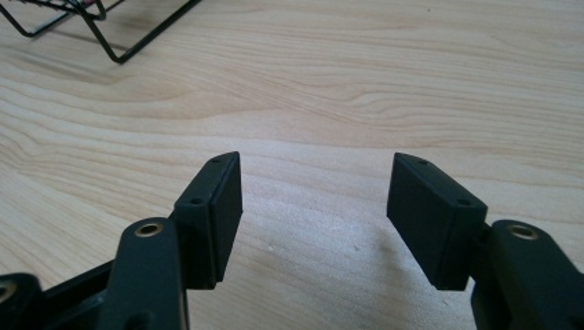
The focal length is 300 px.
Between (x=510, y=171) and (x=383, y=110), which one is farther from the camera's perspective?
(x=383, y=110)

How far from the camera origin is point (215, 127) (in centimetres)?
16.2

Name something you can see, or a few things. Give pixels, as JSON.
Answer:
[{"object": "wire rack", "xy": [98, 33]}]

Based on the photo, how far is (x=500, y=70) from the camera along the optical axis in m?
0.163

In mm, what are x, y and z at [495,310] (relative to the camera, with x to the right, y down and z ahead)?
(43, 31, 63)

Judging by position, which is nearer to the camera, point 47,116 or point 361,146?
point 361,146

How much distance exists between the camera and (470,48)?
0.577 feet

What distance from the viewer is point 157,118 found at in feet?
0.561

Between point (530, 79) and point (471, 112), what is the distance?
42mm

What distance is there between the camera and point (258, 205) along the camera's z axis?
132 millimetres

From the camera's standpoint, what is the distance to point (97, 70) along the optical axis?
0.207m

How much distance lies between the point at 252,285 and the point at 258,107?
0.309 ft

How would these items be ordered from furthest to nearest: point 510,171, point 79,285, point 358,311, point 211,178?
point 510,171 > point 358,311 > point 211,178 > point 79,285

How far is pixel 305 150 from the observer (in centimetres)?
14.6

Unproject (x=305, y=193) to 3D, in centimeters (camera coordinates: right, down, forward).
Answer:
(0.6, 1.3, 13.3)

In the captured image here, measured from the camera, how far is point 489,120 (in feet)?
0.472

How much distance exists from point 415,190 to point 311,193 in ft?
0.178

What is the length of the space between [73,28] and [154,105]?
14.6cm
